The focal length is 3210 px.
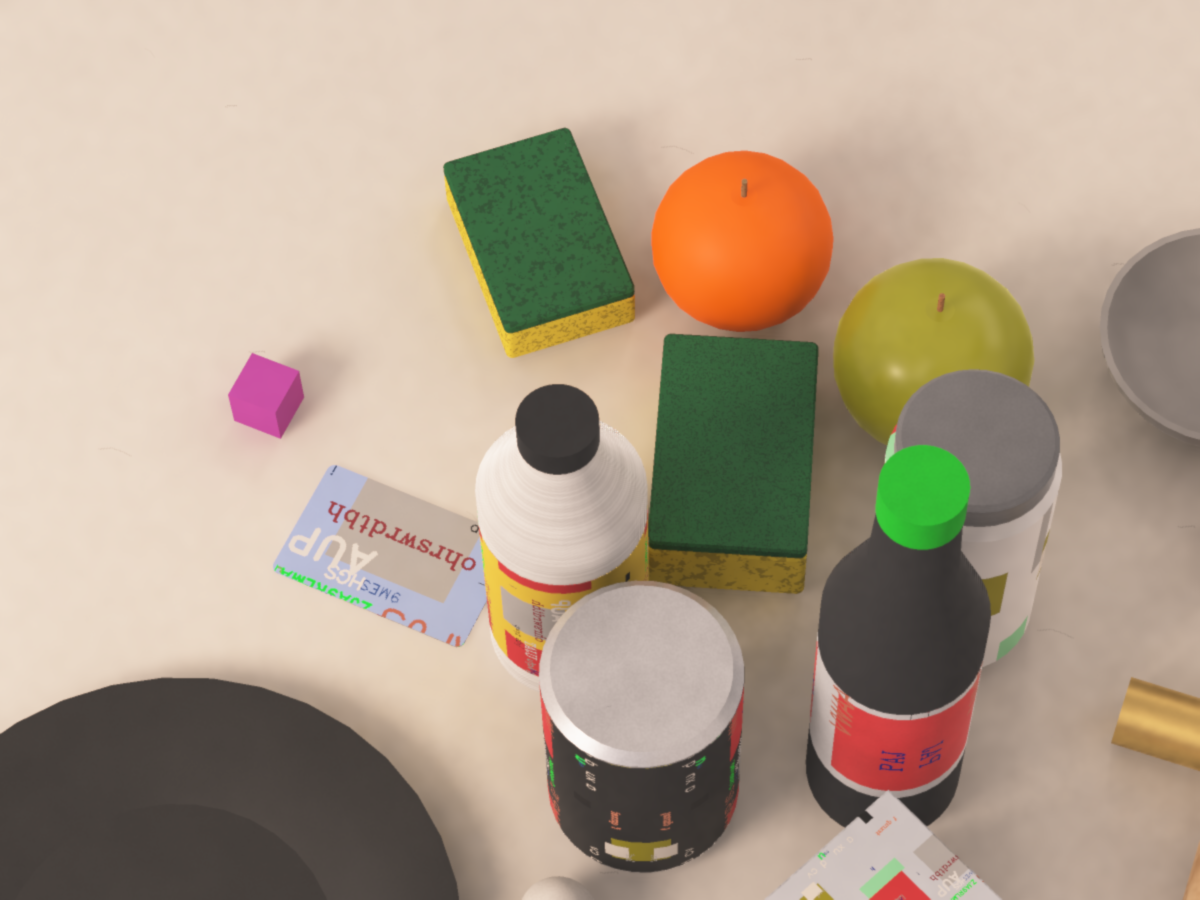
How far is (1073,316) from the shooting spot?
1.348 m

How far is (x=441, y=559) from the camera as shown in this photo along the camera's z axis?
1296 mm

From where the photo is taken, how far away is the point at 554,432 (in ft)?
3.721

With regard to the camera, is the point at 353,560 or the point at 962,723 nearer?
the point at 962,723

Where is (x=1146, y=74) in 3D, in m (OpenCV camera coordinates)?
(0.240, -0.165, 1.407)

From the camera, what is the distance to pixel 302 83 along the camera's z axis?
1413mm

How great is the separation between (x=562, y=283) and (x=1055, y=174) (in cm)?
22.4

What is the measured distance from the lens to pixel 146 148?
1398 mm

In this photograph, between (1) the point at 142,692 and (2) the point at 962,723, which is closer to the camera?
(2) the point at 962,723

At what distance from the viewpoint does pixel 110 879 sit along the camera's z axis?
1.229m

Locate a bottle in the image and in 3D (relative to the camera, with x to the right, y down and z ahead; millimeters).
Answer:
(899, 648), at (103, 68, 1103)

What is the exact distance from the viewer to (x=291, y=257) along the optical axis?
1.369 meters

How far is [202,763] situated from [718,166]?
31.9cm

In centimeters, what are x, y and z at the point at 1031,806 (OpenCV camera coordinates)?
(16.7, 13.8, 124.1)

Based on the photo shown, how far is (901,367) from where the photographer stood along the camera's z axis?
1260 mm

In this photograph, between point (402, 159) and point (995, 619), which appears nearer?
point (995, 619)

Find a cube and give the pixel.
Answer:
(266, 395)

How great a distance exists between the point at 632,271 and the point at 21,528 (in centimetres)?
27.8

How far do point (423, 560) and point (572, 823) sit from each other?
0.465 ft
